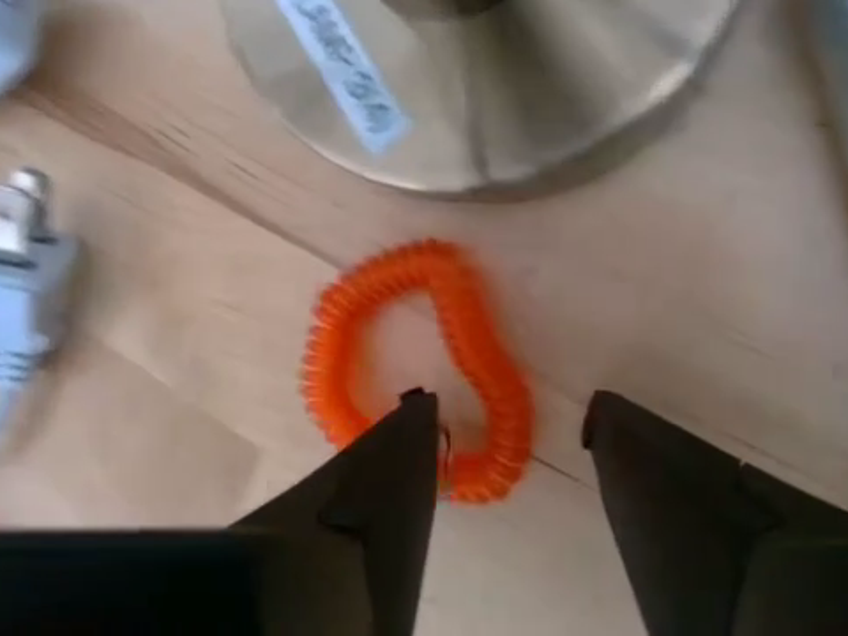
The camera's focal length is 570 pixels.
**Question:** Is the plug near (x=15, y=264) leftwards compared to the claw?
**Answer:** Yep

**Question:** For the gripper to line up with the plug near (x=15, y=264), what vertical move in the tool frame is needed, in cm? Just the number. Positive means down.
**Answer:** -2.5

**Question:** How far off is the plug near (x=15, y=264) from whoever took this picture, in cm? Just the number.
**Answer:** 12.5

